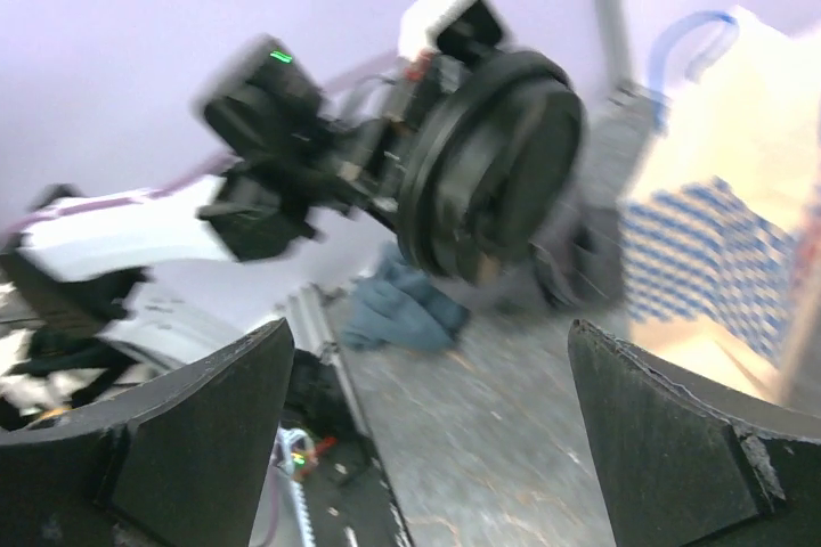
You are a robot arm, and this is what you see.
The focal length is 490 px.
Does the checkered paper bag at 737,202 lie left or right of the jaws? Right, no doubt.
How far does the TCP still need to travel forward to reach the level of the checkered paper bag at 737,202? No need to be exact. The checkered paper bag at 737,202 is 7 in ahead.
